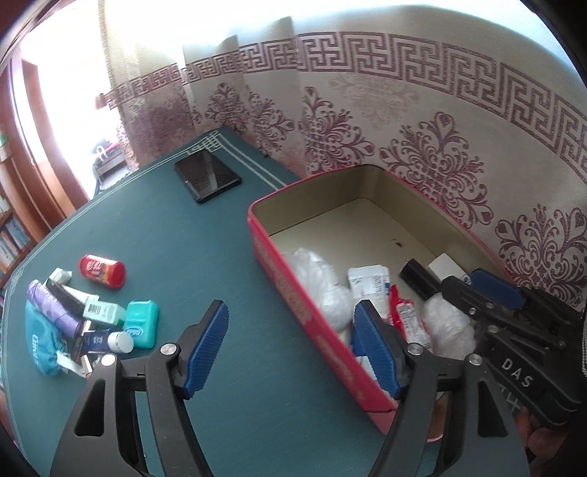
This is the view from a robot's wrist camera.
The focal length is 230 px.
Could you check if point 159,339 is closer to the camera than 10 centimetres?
no
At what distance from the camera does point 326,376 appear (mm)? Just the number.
164
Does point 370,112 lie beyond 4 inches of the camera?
yes
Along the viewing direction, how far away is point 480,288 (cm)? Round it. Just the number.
14
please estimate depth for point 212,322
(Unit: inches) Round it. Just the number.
4
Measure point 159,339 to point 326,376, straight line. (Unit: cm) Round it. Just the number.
17
